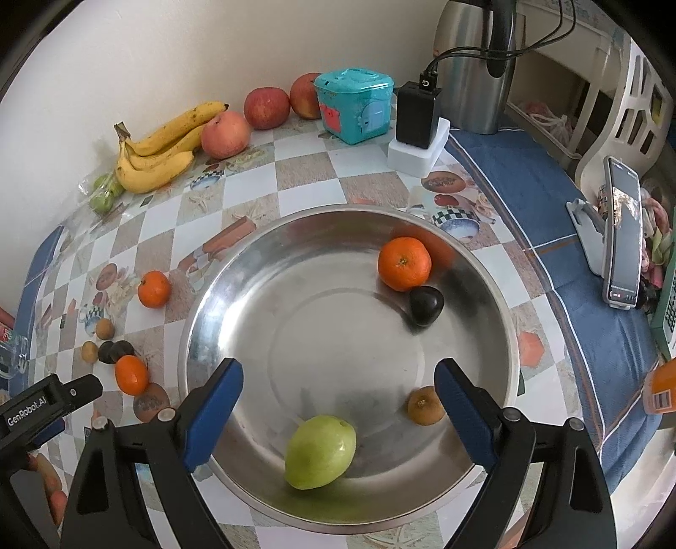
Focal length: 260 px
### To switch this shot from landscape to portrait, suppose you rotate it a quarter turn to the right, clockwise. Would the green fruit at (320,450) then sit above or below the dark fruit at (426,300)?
above

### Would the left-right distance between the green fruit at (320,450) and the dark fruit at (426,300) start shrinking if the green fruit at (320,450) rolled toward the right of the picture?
yes

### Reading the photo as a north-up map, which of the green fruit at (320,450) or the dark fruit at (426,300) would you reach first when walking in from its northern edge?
the dark fruit

